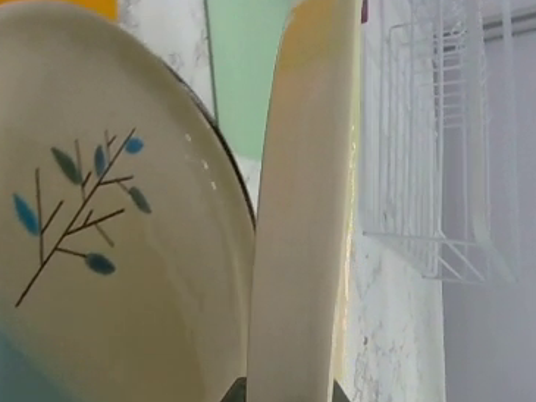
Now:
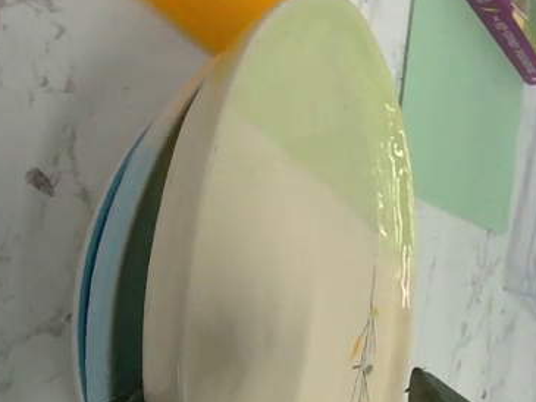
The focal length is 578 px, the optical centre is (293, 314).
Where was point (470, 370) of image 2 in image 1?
[349, 322]
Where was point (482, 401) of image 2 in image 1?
[365, 347]
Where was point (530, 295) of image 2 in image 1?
[390, 235]
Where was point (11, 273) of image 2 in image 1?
out of view
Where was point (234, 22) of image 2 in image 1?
out of view
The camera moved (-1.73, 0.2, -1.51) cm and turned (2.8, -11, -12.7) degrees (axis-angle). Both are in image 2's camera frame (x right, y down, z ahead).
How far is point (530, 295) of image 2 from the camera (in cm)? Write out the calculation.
Match in image 1: (390, 235)
Lens distortion: small
Corrected for the turn = (390, 235) rotated by (-2.8, 11, 12.7) degrees = (521, 297)
Parallax in x = 521 - 530 = -9 px, too small to triangulate
Depth by eye ≈ 60.7 cm
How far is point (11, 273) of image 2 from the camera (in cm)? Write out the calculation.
Match in image 1: out of view, so can't triangulate
Depth by eye ≈ 17.6 cm
